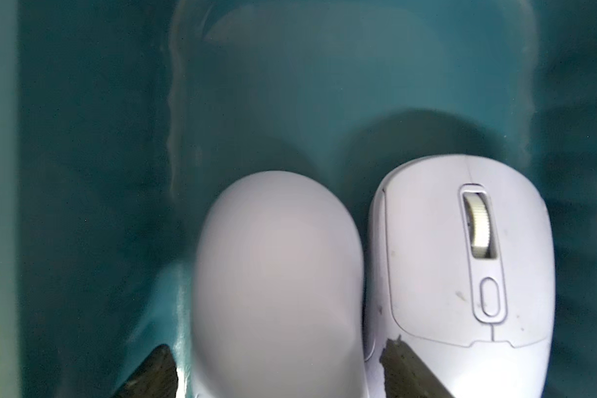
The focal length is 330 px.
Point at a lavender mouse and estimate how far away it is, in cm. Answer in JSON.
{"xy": [277, 287], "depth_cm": 9.7}
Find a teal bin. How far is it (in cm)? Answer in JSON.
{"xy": [96, 104], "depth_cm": 8.8}
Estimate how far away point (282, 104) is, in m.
0.126
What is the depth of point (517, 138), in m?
0.125
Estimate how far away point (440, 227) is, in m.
0.103
